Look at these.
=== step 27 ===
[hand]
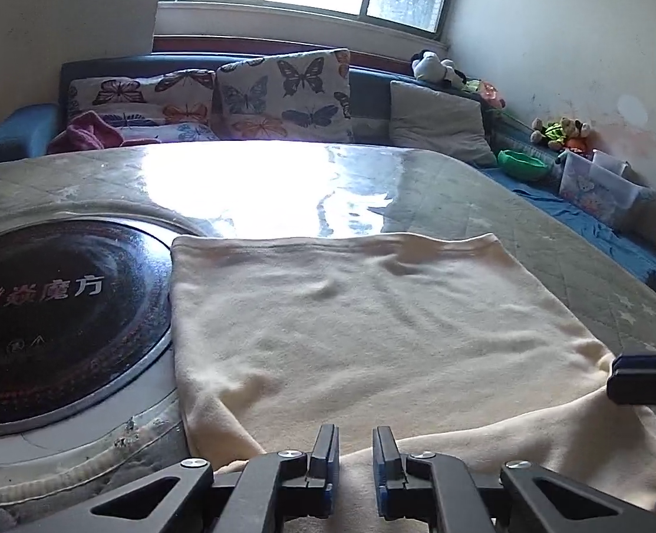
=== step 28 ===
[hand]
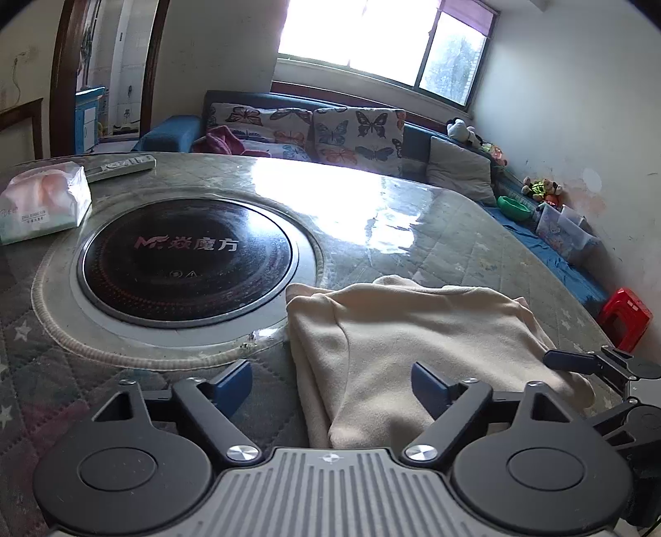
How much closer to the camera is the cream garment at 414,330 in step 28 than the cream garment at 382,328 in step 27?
34 mm
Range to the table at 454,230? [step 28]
~493 mm
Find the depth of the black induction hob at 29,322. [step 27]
~223 mm
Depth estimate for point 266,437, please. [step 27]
~175 mm
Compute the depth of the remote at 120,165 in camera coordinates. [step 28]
~383 mm
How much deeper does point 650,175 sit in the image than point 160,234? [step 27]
~1333 mm
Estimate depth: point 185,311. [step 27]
~241 mm
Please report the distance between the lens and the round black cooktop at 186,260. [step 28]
~274 mm
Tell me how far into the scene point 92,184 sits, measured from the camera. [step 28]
~345 mm
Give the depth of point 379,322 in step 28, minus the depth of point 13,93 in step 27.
-1171 mm
